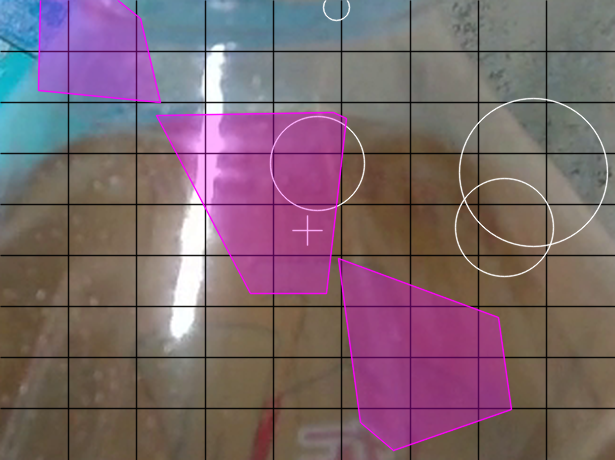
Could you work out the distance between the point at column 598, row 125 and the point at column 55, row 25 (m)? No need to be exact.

0.43

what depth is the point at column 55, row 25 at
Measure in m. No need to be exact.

0.57

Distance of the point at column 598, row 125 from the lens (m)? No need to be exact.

0.31

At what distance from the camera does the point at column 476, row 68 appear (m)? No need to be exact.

0.38

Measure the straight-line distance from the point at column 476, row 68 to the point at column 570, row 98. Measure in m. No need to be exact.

0.06

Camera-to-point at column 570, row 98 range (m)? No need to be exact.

0.33

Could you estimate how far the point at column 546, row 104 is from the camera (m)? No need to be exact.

0.34

